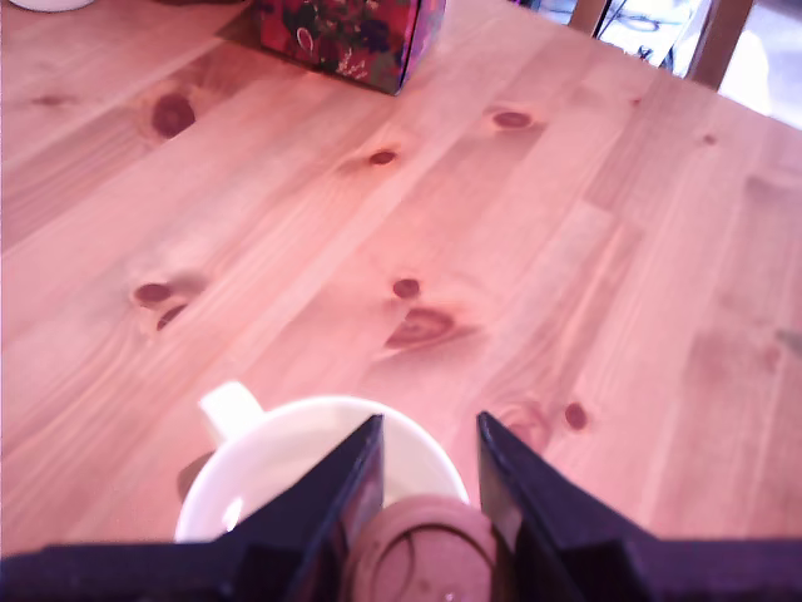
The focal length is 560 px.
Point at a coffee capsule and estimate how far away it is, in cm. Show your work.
Position in the image: (421, 552)
Edge pixels: (351, 547), (496, 547)
Apparent span = 496 - 351 = 145 px
Physical span ≈ 2.3 cm
Distance from the camera = focal length × physical span / apparent span = 560 × 2.3 / 145 = 8.9 cm
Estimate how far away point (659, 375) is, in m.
0.30
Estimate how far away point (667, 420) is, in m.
0.28
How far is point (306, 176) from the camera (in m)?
0.35
